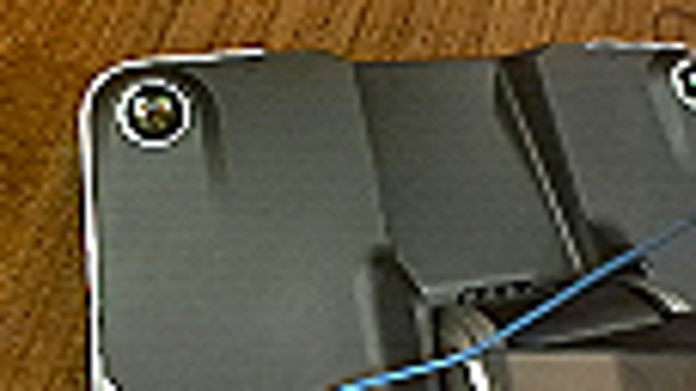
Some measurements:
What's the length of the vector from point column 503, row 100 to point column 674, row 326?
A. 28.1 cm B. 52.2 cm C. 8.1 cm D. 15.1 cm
A. 28.1 cm
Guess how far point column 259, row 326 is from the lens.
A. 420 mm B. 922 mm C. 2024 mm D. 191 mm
A. 420 mm
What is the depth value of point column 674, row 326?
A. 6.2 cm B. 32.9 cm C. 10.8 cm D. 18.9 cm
B. 32.9 cm
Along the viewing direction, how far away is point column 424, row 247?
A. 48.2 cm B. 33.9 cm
A. 48.2 cm
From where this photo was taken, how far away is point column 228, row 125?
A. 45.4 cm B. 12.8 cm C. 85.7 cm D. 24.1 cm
A. 45.4 cm
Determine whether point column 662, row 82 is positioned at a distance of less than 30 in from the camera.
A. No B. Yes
B. Yes
